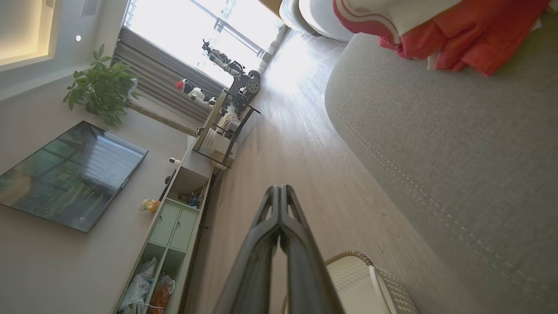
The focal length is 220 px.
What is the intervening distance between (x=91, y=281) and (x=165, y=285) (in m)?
0.497

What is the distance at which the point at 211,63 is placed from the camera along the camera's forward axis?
134.96 inches

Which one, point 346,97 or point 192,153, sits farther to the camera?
point 192,153

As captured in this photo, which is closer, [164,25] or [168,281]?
[168,281]

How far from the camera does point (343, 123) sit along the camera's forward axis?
329 mm

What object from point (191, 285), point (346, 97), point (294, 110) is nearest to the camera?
point (346, 97)

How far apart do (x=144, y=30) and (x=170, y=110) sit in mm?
1226

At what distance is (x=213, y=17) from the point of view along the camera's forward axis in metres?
3.176

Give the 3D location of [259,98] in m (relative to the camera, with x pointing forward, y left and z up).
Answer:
(2.771, 0.245, 0.734)

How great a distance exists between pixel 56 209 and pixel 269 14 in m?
3.382

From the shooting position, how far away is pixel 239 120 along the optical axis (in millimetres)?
3050

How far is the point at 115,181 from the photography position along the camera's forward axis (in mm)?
1984

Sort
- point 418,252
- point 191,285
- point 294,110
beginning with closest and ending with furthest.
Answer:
point 418,252 → point 294,110 → point 191,285

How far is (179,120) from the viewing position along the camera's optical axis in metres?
3.212

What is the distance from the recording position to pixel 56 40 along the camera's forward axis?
2414 millimetres

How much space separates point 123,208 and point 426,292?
2.246 metres

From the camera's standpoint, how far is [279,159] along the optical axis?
1358 mm

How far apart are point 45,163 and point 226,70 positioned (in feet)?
7.129

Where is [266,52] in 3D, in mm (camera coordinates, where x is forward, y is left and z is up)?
(3357, 183, 1612)

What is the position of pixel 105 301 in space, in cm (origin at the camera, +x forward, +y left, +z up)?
(138.6, 115.2, -96.6)

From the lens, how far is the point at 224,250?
1465mm

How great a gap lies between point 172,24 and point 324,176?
3.550 m
